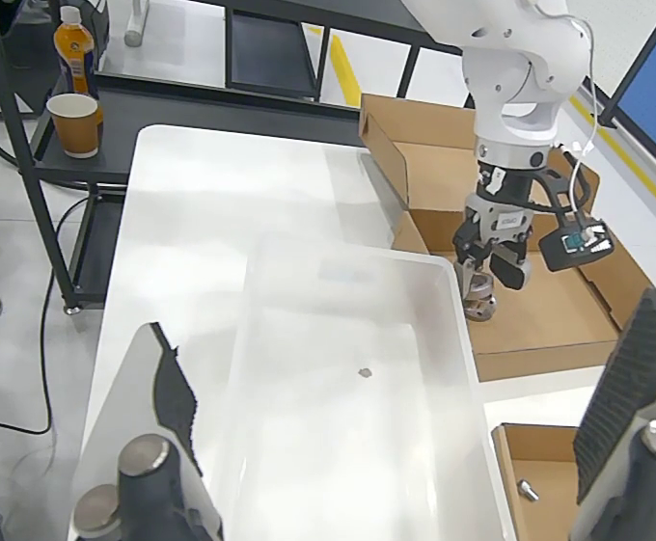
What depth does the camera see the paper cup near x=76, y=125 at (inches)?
approximately 33.9in

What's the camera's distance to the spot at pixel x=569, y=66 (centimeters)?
approximately 37.8cm

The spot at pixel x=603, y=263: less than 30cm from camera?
no

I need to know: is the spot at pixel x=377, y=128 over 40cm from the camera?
yes

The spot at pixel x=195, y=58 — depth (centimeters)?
approximately 176.0cm

